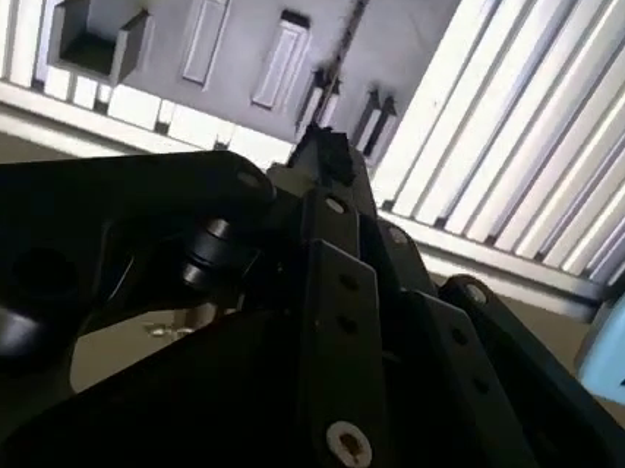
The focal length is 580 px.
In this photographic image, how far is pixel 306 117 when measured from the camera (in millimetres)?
328

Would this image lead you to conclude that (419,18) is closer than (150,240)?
No

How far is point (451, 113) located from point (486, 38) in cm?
4.9

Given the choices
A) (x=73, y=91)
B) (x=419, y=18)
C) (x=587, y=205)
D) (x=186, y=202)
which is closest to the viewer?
(x=186, y=202)

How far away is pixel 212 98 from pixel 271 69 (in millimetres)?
42

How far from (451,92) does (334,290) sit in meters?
0.289

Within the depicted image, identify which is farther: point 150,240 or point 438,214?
point 438,214

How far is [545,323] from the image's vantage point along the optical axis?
1.504ft

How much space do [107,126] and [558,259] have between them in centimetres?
32.4

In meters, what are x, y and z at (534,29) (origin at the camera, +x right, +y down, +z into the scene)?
(0.129, -0.118, 0.326)

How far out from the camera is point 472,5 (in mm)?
319

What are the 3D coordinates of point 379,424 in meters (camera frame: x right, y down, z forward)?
(0.008, 0.023, 0.071)

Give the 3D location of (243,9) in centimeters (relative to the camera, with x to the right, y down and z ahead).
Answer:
(-3.8, -12.5, 31.3)

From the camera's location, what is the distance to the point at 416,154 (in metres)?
0.375

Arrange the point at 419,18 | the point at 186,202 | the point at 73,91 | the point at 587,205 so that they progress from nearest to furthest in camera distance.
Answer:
the point at 186,202
the point at 419,18
the point at 73,91
the point at 587,205

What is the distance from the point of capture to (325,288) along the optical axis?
0.089 meters

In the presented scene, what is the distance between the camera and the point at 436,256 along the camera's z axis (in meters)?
0.420

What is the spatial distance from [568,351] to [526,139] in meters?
0.204

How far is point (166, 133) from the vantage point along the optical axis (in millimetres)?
370

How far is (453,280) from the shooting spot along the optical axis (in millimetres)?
119

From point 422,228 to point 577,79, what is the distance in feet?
0.450

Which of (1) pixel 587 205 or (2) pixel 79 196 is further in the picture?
(1) pixel 587 205

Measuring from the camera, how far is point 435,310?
9.7cm
